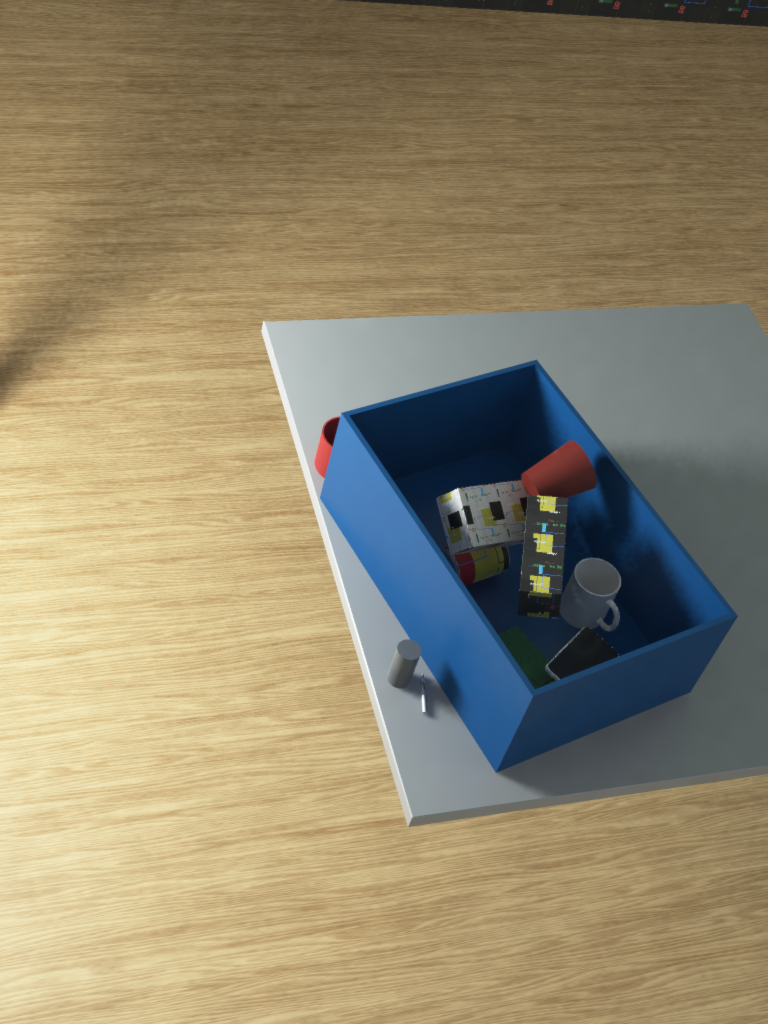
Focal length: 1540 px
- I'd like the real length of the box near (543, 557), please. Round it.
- 0.2 meters
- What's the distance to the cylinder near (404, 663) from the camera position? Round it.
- 2.4 meters
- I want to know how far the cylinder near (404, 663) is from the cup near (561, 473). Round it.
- 0.4 meters
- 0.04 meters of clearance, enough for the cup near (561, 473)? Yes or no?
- no
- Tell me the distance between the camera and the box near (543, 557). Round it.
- 2.5 meters
